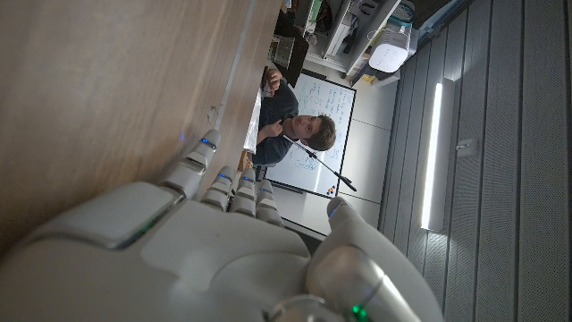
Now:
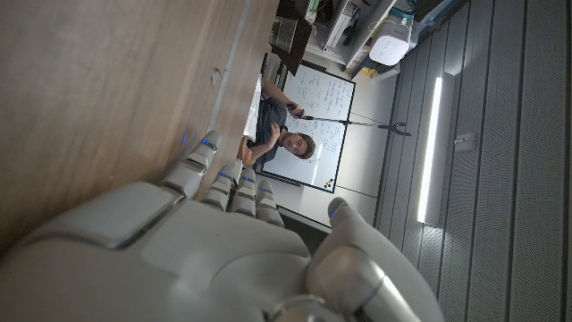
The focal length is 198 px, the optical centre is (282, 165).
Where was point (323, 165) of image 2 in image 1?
[326, 171]
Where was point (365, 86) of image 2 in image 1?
[366, 92]
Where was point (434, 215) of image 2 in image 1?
[438, 220]
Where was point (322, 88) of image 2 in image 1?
[322, 95]
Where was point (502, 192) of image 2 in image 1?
[506, 198]
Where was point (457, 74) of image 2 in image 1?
[457, 80]
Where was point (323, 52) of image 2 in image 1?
[324, 60]
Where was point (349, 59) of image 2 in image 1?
[349, 67]
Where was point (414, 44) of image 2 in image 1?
[413, 51]
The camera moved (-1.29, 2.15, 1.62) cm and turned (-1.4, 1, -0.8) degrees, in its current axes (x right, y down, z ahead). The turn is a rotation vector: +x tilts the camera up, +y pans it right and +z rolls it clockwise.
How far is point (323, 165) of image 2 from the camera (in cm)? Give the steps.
Match in image 1: (326, 171)
Lens distortion: small
Corrected for the turn = (326, 171) rotated by (1.4, -1, 0.8) degrees = (322, 167)
Parallax in y = 167 - 165 = 2 px, too small to triangulate
Depth by eye ≈ 204.7 cm
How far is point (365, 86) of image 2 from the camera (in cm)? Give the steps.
Match in image 1: (366, 92)
Lens distortion: small
Corrected for the turn = (366, 92) rotated by (1.4, -1, 0.8) degrees = (364, 88)
Parallax in y = 88 - 86 = 2 px, too small to triangulate
Depth by eye ≈ 250.5 cm
